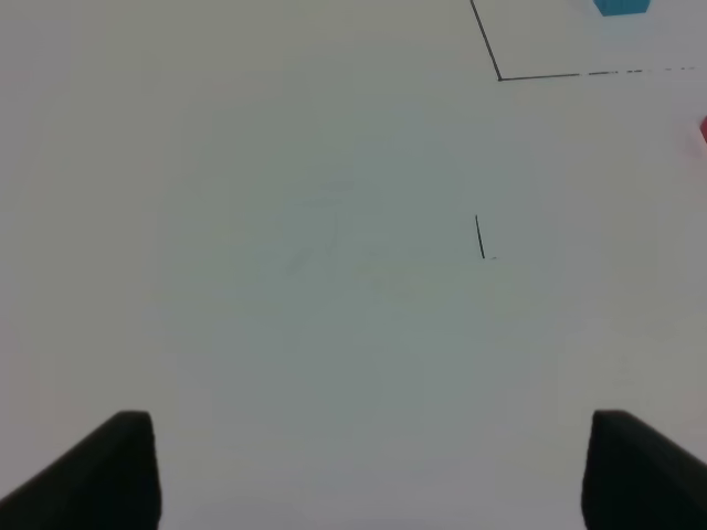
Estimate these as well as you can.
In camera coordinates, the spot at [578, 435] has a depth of 14.1 in.
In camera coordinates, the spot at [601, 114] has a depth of 20.5 in.
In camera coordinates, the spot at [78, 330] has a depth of 15.3 in.
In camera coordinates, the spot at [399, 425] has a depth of 14.1 in.
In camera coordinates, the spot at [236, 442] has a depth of 13.8 in.
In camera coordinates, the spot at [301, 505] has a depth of 13.1 in.
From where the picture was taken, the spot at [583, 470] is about 13.6 in away.
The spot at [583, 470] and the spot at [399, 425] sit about 3.8 in from each other.
